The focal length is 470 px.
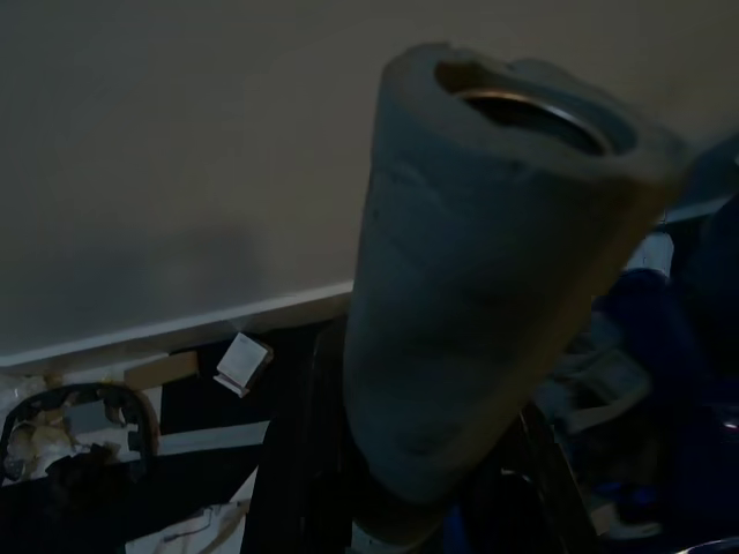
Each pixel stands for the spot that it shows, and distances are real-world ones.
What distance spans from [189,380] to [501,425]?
734 mm

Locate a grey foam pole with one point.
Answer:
(485, 266)

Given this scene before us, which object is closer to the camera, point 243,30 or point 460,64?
point 460,64

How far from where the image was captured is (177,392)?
0.714 m

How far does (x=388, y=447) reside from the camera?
0.205 feet

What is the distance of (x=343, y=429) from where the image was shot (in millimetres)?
65

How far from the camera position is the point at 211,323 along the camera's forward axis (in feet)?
2.264

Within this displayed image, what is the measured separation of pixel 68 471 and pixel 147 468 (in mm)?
102

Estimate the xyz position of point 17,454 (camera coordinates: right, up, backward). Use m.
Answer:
(-0.528, -0.265, -0.701)

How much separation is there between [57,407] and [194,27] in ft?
2.219

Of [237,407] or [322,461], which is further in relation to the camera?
[237,407]

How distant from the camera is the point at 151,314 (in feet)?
2.162

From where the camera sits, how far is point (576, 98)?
0.205 feet

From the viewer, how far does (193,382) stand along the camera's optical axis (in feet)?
2.349

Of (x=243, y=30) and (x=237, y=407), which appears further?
(x=237, y=407)

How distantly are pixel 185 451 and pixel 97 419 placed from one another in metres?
0.151

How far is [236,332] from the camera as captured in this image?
71.9cm

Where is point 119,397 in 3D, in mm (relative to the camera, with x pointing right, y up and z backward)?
(-383, -184, -711)
